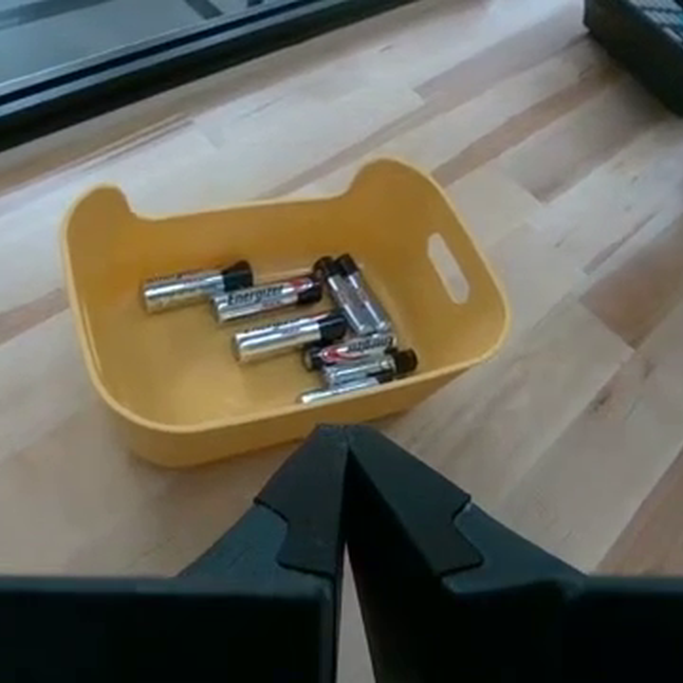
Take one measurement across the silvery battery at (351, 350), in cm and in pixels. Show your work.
Actual span ≈ 4.1 cm
Edge pixels: (303, 360), (394, 342)
Span in the image = √((394 − 303)² + (360 − 342)²) = 93 px
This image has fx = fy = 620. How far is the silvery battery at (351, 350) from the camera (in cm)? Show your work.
Distance = focal length × actual span / span in the image = 620 × 4.1 / 93 = 27.3 cm
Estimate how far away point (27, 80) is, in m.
0.305
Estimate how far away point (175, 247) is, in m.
0.256
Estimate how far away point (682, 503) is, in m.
0.268
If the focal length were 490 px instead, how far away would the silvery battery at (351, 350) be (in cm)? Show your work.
Distance = focal length × actual span / span in the image = 490 × 4.1 / 93 = 21.6 cm
